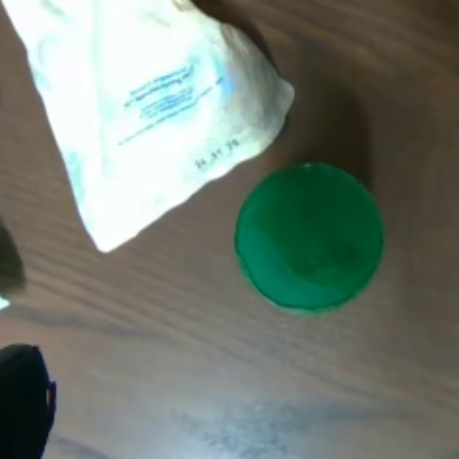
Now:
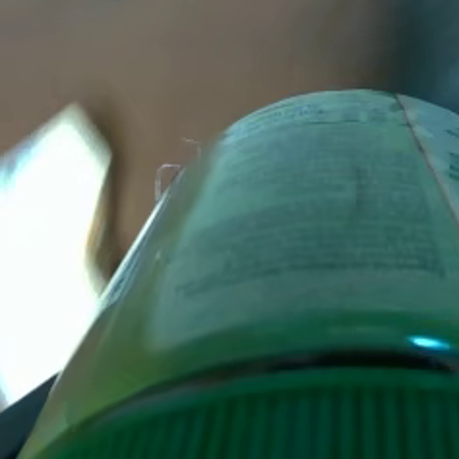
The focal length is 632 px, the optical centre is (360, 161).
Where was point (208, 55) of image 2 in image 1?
out of view
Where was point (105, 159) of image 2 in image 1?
out of view
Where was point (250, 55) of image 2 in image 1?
out of view
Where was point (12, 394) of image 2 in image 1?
[52, 85]
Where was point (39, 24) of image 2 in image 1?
out of view
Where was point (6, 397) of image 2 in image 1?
[44, 88]
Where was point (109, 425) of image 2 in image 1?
on the gripper
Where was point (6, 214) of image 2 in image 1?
out of view
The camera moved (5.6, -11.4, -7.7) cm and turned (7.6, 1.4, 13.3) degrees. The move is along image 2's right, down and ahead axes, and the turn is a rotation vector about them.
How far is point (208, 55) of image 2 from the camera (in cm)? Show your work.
Same point in image 1: out of view, so can't triangulate
Depth by eye ~ 53.4 cm
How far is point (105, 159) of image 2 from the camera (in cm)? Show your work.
Same point in image 1: out of view, so can't triangulate
Depth by eye ~ 49.7 cm
